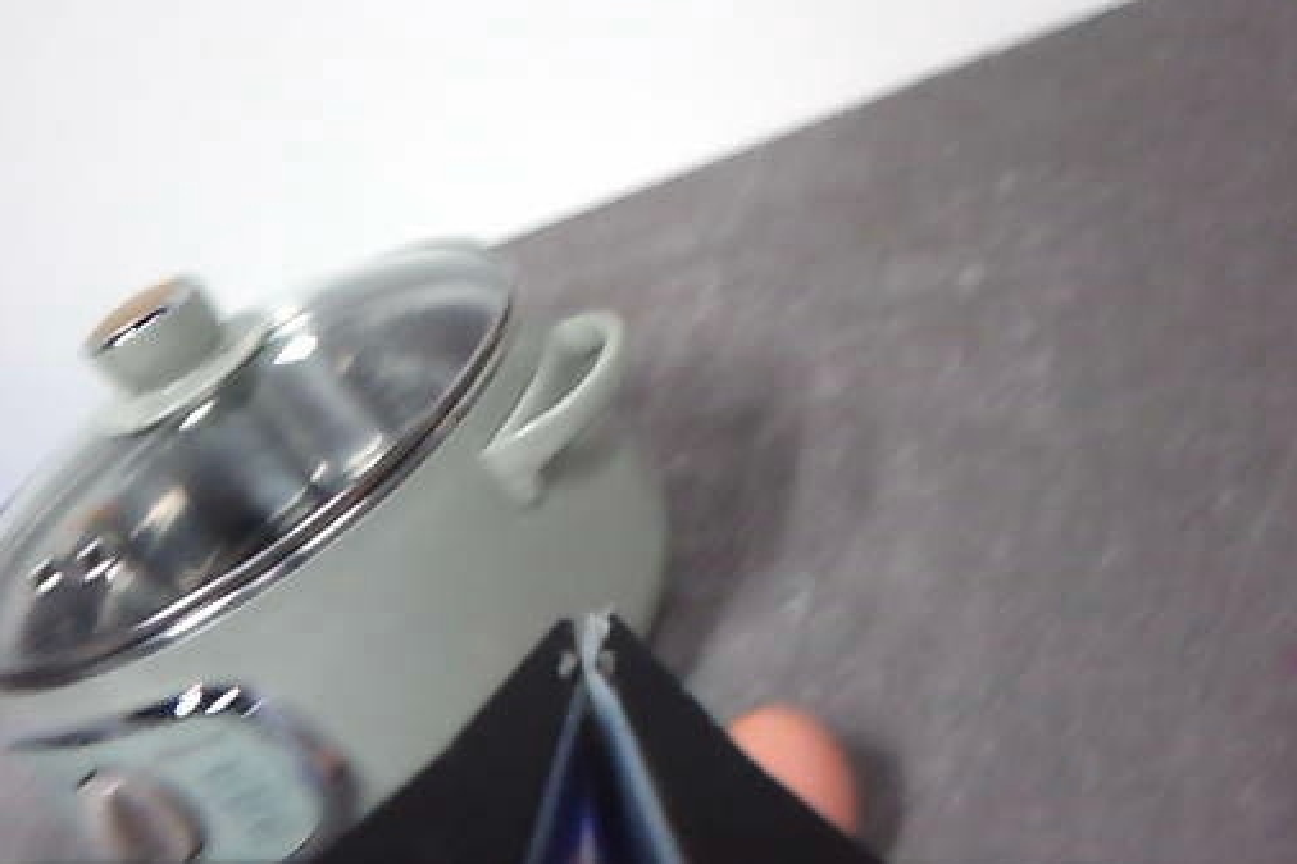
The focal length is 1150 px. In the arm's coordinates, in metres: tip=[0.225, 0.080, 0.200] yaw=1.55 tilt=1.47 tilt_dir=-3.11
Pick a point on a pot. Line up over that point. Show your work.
Pot: at (339, 493)
Where the gripper would land: below the picture
Gap right in the picture ≈ -0.102 m
Gap up in the picture ≈ 0.174 m
Picture right, in the arm's axes = (cos(yaw), sin(yaw)) = (cos(1.55), sin(1.55)) = (0.021, 1.000)
Picture up, in the arm's axes = (-sin(yaw), cos(yaw)) = (-1.000, 0.021)
Move = gap right · picture right + gap up · picture up = -0.102 · (0.021, 1.000) + 0.174 · (-1.000, 0.021) = (-0.176, -0.098) m
Target = tip + move = (0.225, 0.080) + (-0.176, -0.098) = (0.049, -0.018) m
Distance to move = √((-0.176)² + (-0.098)²) = 0.201 m
Lined up before moving (within 0.02 m)? 0.201 ≥ 0.02, so no
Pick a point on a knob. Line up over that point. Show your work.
Knob: at (139, 819)
Where the gripper would land: below the picture
Gap right in the picture ≈ -0.195 m
Gap up in the picture ≈ 0.140 m
Picture right, in the arm's axes = (cos(yaw), sin(yaw)) = (cos(1.55), sin(1.55)) = (0.021, 1.000)
Picture up, in the arm's axes = (-sin(yaw), cos(yaw)) = (-1.000, 0.021)
Move = gap right · picture right + gap up · picture up = -0.195 · (0.021, 1.000) + 0.140 · (-1.000, 0.021) = (-0.144, -0.192) m
Target = tip + move = (0.225, 0.080) + (-0.144, -0.192) = (0.081, -0.112) m
Distance to move = √((-0.144)² + (-0.192)²) = 0.240 m
Lined up before moving (within 0.02 m)? 0.240 ≥ 0.02, so no
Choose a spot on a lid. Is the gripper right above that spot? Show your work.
Lid: at (252, 426)
Where the gripper would land: below the picture
Gap right in the picture ≈ -0.160 m
Gap up in the picture ≈ 0.264 m
Picture right, in the arm's axes = (cos(yaw), sin(yaw)) = (cos(1.55), sin(1.55)) = (0.021, 1.000)
Picture up, in the arm's axes = (-sin(yaw), cos(yaw)) = (-1.000, 0.021)
Move = gap right · picture right + gap up · picture up = -0.160 · (0.021, 1.000) + 0.264 · (-1.000, 0.021) = (-0.267, -0.154) m
Target = tip + move = (0.225, 0.080) + (-0.267, -0.154) = (-0.042, -0.074) m
Distance to move = √((-0.267)² + (-0.154)²) = 0.308 m
Lined up (within 0.02 m)? 0.308 ≥ 0.02, so no
